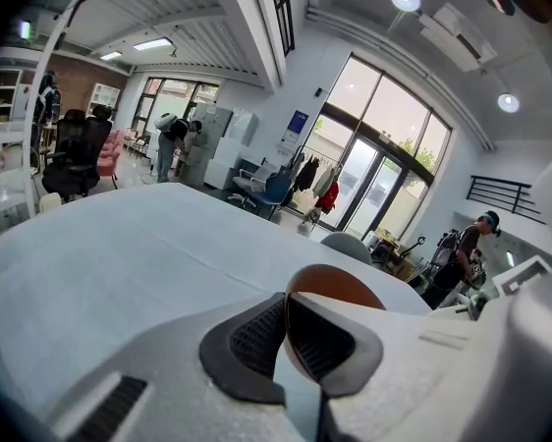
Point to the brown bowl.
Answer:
[333,283]

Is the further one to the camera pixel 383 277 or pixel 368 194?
pixel 368 194

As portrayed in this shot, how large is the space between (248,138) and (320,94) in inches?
73.94

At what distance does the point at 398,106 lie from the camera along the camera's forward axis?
8.250 ft

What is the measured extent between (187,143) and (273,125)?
6.337 ft

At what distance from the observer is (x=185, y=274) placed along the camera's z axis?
21.0 cm

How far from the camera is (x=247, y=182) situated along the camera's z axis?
8.086 feet

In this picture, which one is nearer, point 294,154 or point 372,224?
point 294,154

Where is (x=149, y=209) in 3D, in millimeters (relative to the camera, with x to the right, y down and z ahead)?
(-303, -26, 298)

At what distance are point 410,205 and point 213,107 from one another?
210.53 inches

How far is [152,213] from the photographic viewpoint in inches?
11.49

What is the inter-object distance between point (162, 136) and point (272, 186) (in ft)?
7.880

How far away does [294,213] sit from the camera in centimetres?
355.4

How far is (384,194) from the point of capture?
319.8cm

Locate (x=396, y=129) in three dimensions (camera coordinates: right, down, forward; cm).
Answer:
(301.1, -234.6, 269.7)

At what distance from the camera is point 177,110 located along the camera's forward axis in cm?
314.7

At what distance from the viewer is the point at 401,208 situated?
3184mm

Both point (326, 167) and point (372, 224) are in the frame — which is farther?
point (372, 224)
